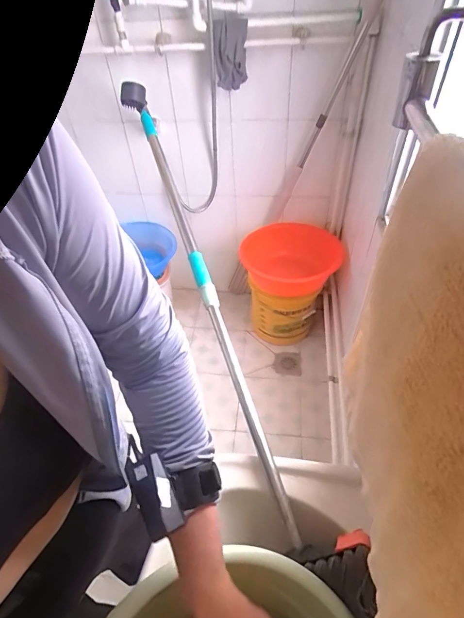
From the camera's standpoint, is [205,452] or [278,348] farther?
[278,348]

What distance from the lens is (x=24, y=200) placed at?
8.28 inches

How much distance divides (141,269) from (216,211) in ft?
4.194

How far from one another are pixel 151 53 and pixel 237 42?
291 millimetres

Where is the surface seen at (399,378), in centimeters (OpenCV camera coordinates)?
(9.6, 4.0, 21.8)

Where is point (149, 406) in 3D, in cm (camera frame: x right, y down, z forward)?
(-8.0, 9.5, 37.1)

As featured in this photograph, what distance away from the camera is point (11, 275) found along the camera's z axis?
0.199 meters

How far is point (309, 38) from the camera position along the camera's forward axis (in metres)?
0.979

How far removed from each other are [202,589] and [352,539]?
0.196 meters

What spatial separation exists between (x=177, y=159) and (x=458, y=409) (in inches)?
55.54

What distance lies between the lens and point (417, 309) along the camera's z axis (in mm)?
204

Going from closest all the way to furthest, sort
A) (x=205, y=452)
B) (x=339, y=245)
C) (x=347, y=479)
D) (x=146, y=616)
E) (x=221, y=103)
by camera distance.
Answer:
(x=205, y=452)
(x=146, y=616)
(x=347, y=479)
(x=221, y=103)
(x=339, y=245)

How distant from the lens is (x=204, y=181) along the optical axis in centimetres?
143.6

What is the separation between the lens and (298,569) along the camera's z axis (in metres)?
0.457

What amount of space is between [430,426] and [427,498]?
34mm

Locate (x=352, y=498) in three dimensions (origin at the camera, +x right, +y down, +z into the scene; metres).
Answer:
(0.173, 0.272, 0.546)

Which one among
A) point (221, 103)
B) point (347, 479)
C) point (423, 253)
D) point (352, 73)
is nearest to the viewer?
point (423, 253)

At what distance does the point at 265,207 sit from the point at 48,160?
131.8cm

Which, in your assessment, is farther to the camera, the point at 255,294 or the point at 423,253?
the point at 255,294

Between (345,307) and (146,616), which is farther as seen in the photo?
(345,307)

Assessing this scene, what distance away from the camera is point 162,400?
1.233 feet

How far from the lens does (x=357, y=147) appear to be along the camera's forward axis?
4.028 feet

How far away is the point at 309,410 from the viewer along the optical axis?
144.9 centimetres
